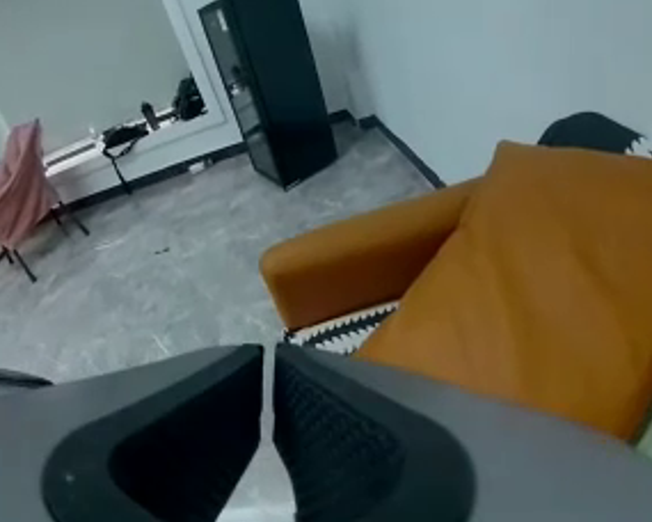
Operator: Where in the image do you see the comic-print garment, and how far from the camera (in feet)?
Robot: I can't answer that: there isn't a comic-print garment in the photo.
